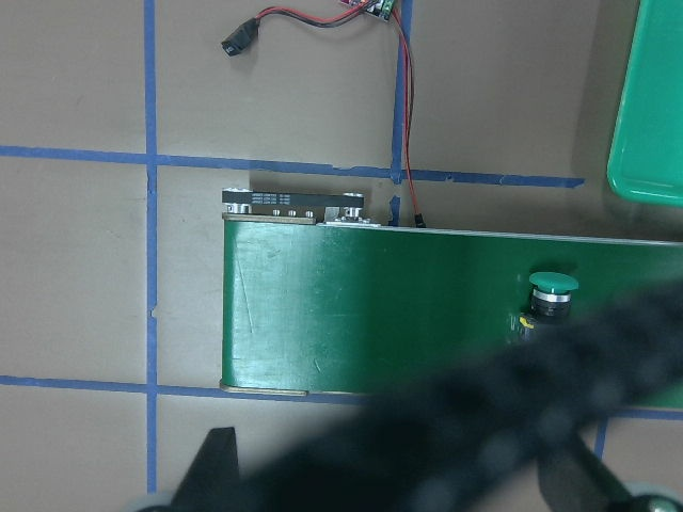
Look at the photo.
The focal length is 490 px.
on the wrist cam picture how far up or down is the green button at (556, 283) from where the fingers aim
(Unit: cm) About 0.8 cm up.
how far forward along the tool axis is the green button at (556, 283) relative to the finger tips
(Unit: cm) Something like 25.5 cm.
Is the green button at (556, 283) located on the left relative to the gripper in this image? no
